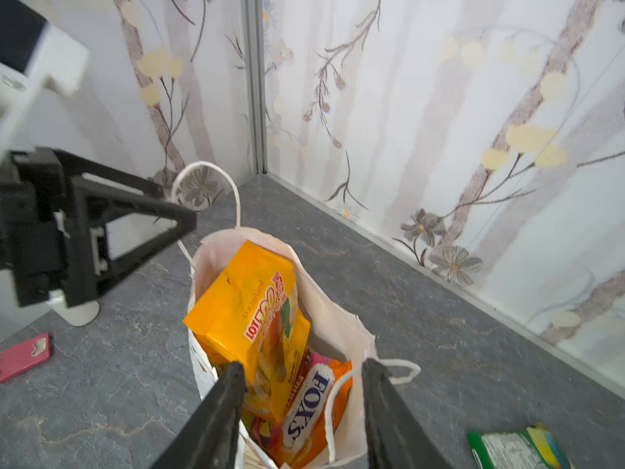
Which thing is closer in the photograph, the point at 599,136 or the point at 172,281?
the point at 599,136

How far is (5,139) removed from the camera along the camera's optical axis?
5.10 inches

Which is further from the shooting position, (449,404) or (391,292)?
(391,292)

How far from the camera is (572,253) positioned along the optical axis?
480 millimetres

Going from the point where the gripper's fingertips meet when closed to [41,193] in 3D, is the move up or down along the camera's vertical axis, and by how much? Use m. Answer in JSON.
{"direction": "up", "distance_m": 0.071}

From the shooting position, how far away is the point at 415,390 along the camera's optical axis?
1.567 ft

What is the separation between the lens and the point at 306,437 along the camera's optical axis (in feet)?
1.02

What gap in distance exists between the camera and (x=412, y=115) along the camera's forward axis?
0.51 meters

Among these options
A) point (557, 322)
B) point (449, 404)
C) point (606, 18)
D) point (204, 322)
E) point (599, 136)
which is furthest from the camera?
point (557, 322)

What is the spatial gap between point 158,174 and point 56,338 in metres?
0.35

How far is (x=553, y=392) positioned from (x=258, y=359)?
0.55 meters

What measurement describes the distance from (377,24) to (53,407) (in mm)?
793

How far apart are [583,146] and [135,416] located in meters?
0.77

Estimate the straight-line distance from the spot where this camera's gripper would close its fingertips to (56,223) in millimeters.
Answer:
149

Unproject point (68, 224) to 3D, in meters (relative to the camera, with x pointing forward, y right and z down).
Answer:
(0.139, -0.133, -0.005)

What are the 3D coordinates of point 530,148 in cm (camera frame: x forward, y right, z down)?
(43.7, 35.0, -13.0)

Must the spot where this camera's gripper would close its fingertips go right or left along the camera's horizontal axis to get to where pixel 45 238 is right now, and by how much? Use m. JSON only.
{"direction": "left", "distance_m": 0.135}

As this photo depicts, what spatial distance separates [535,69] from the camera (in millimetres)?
383

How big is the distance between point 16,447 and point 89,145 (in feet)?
1.45

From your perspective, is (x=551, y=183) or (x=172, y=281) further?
(x=172, y=281)

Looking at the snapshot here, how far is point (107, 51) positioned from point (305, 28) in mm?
362

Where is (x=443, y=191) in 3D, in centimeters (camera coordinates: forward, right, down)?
(55.6, 26.8, -8.4)

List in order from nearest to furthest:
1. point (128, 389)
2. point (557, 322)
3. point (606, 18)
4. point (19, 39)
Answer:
1. point (19, 39)
2. point (606, 18)
3. point (128, 389)
4. point (557, 322)

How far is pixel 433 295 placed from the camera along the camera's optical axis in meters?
0.60

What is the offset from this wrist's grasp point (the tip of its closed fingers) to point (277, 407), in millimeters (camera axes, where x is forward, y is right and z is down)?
(221, -37, 143)

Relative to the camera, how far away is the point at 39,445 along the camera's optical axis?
14.83 inches

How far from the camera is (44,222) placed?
132 mm
